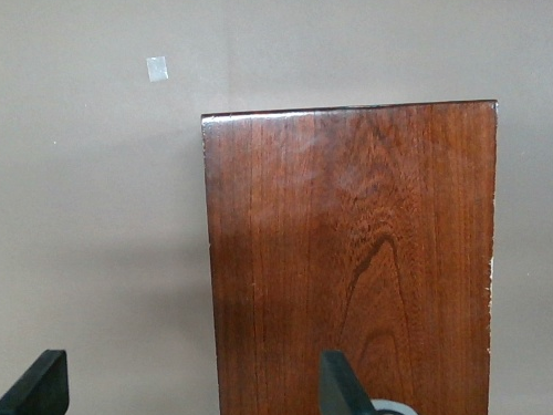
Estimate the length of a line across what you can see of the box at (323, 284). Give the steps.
Real span ≈ 25.2 cm
Endpoints: (212, 291), (490, 275)
Span in the image = √((490 − 212)² + (291 − 275)²) = 278 px
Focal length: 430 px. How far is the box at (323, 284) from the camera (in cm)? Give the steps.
Depth = focal length × real span ÷ span in the image = 430 × 25.2 ÷ 278 = 39.0 cm
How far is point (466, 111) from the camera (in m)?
0.37
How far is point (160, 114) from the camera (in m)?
0.56
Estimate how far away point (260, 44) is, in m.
0.56
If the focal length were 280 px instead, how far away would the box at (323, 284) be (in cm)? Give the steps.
Depth = focal length × real span ÷ span in the image = 280 × 25.2 ÷ 278 = 25.4 cm
